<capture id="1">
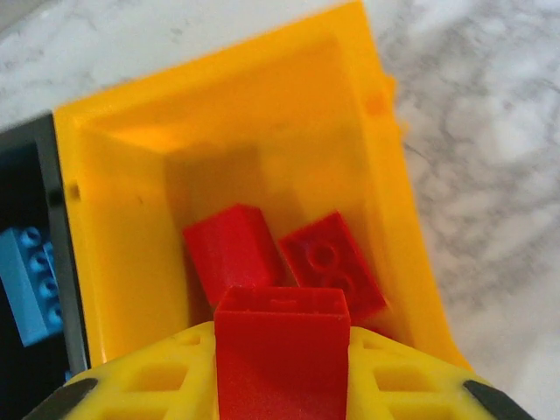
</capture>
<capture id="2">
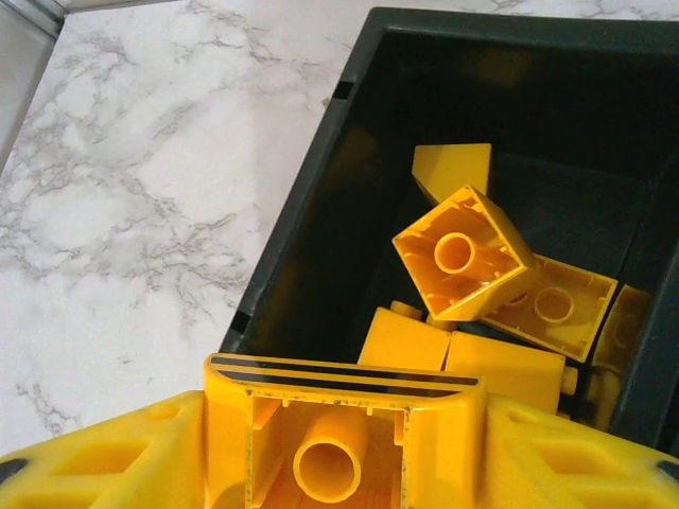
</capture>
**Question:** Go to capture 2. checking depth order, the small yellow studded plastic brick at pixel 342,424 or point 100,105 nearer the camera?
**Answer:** the small yellow studded plastic brick at pixel 342,424

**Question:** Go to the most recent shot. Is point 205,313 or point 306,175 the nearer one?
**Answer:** point 306,175

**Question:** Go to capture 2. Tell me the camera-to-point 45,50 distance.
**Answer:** 463 millimeters

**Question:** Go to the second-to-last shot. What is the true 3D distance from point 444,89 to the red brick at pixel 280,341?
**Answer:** 151 millimeters

